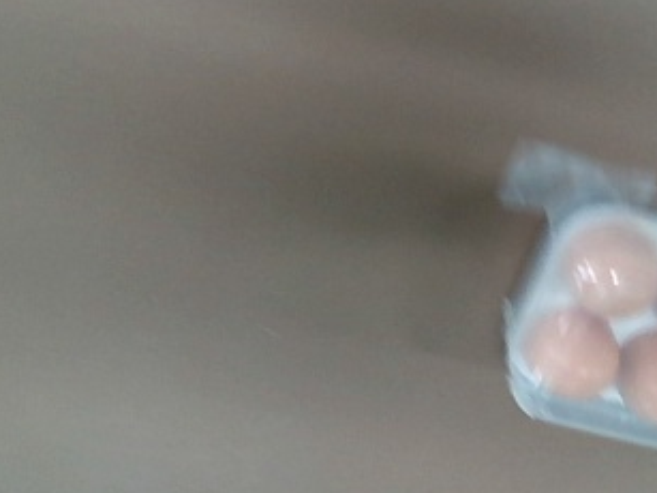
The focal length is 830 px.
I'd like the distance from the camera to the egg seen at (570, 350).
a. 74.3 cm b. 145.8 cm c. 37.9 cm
c
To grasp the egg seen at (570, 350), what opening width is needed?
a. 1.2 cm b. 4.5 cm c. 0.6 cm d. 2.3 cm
b
